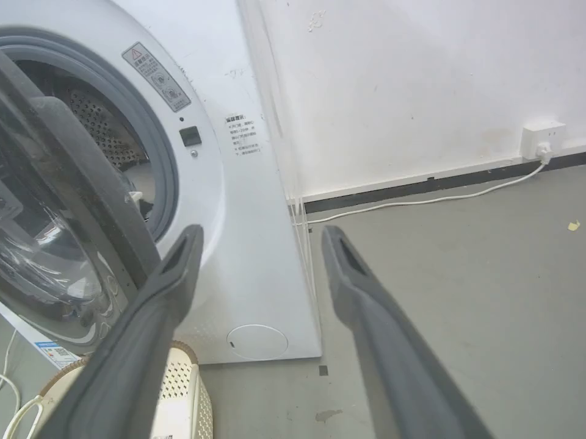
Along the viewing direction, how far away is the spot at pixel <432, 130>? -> The camera is 88.6 centimetres from the spot at pixel <432, 130>.
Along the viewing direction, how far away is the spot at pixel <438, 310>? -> The camera is 65.5 centimetres from the spot at pixel <438, 310>.
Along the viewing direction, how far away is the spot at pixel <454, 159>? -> The camera is 93.2 centimetres from the spot at pixel <454, 159>.
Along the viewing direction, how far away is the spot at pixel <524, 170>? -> The camera is 95.0 centimetres from the spot at pixel <524, 170>.
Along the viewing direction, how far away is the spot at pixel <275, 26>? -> The camera is 73.7 centimetres from the spot at pixel <275, 26>.
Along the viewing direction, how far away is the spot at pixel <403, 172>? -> The camera is 95.1 centimetres from the spot at pixel <403, 172>.
